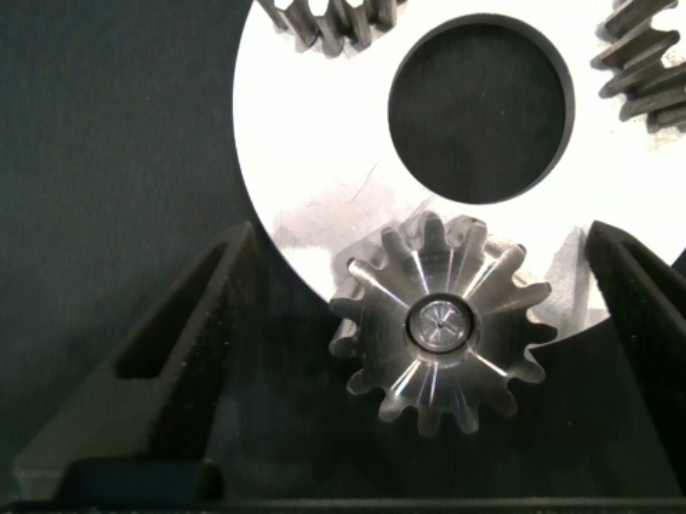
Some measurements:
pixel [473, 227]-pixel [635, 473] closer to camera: pixel [473, 227]
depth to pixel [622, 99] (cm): 12
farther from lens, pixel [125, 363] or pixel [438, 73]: pixel [438, 73]
